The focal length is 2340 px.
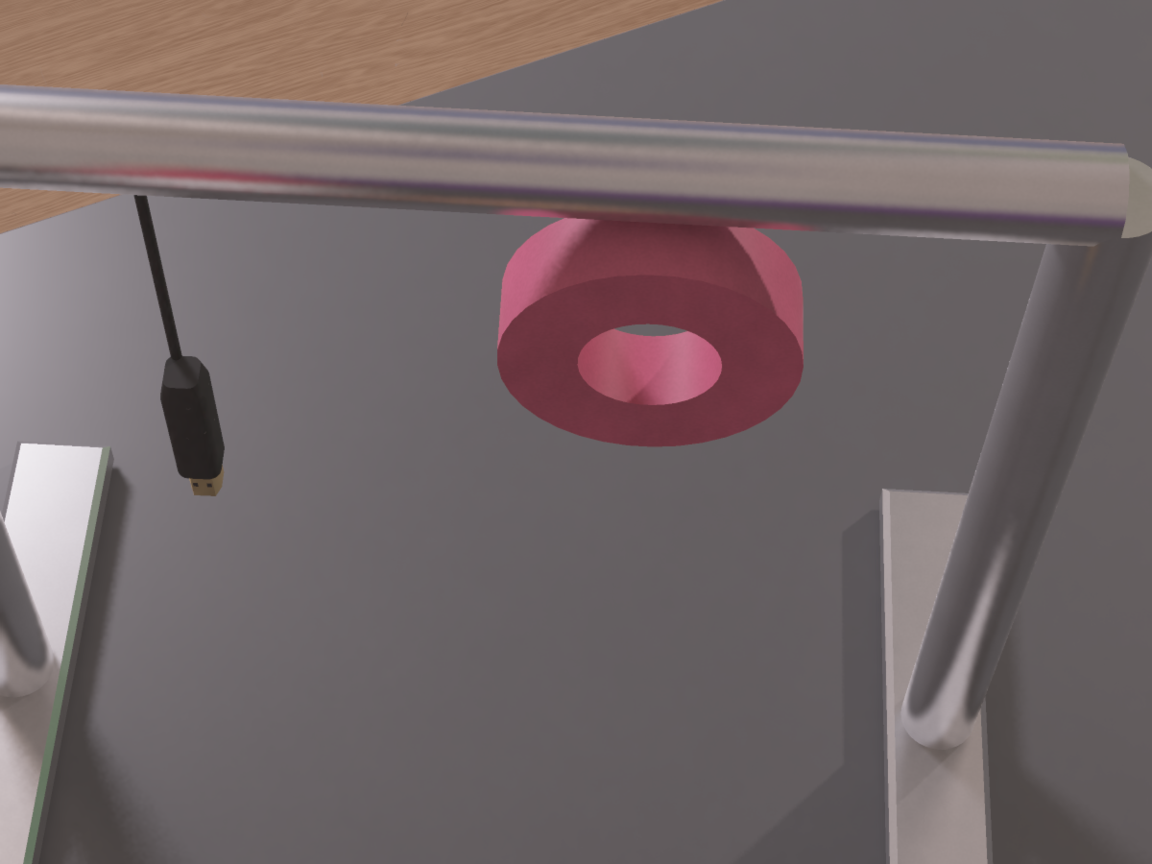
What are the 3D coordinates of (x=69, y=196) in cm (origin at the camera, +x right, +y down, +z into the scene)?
(-39.0, -18.2, 180.1)

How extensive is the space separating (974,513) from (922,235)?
0.407ft

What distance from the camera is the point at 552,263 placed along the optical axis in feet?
1.642

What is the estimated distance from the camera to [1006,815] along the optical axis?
2.291ft

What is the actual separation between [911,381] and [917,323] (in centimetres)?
2.4

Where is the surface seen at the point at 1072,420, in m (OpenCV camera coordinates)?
(0.115, -0.003, 0.543)

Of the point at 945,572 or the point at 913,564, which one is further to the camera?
the point at 913,564

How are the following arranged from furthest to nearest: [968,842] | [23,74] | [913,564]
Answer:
1. [23,74]
2. [913,564]
3. [968,842]

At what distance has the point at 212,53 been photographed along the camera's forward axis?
1881 millimetres

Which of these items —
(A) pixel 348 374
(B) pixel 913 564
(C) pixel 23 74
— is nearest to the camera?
(B) pixel 913 564

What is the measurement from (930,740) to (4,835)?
27.2cm

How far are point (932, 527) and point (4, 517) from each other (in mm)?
292

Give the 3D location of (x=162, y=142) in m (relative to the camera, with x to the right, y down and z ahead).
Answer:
(-0.085, -0.060, 0.480)

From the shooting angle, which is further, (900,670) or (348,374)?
(348,374)

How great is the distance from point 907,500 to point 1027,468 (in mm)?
182

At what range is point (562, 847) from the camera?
2.265 feet

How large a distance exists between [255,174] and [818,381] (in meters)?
0.334

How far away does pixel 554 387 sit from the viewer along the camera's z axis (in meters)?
0.527

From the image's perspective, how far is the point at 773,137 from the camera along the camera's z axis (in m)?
0.482

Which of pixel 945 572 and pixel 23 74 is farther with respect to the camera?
pixel 23 74

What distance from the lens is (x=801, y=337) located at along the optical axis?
1.679 ft

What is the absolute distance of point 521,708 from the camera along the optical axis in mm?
714

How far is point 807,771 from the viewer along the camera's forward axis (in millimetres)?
705
